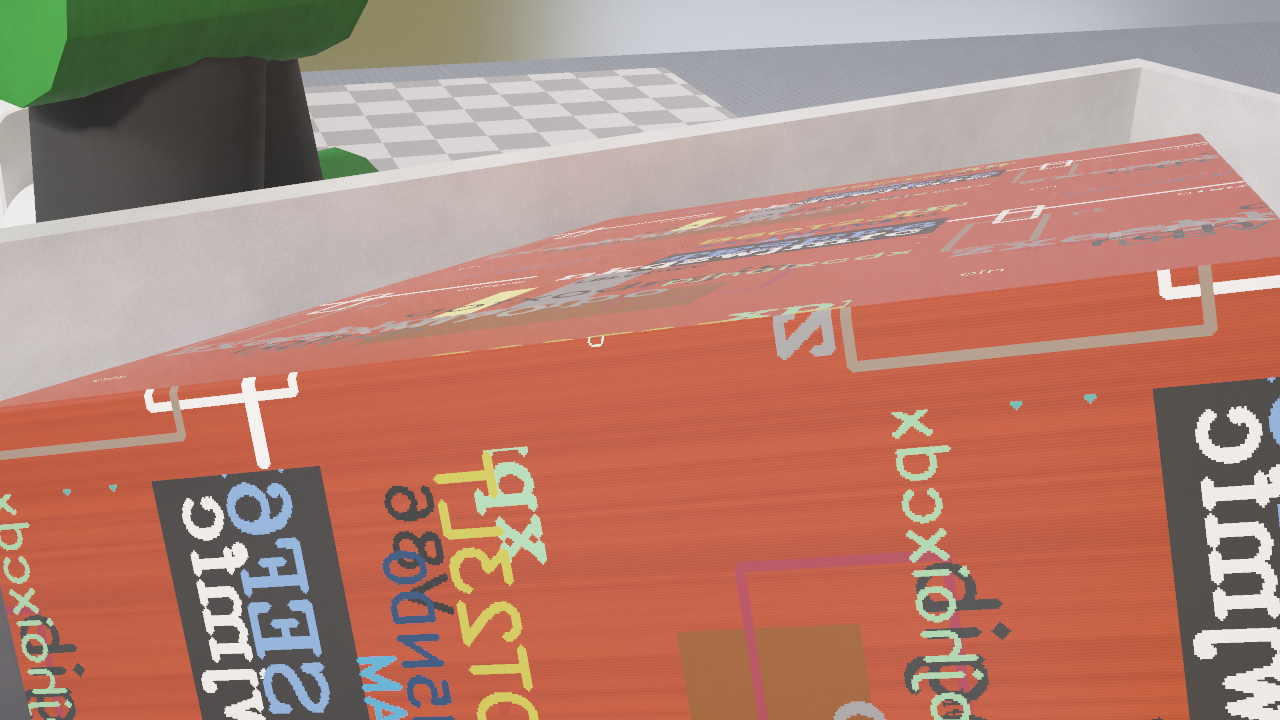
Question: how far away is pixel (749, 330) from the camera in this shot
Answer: approximately 18.9 cm

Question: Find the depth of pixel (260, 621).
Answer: approximately 22.2 cm

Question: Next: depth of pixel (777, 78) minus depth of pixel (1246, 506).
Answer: approximately 458.0 cm

